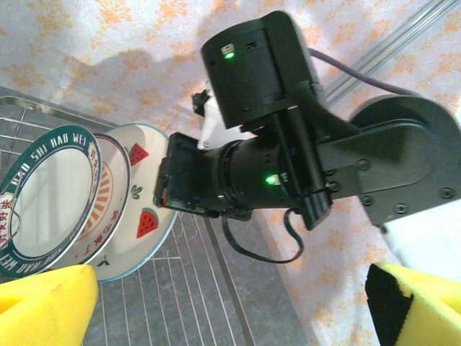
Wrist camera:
Question: The blue-rimmed watermelon plate at (145,220) — how far ahead of the fingertips along the approach axis in inches?
Answer: 7.6

Question: does the dark lettered-rim plate at (45,209) fall within 30 inches of gripper tips
Yes or no?
Answer: yes

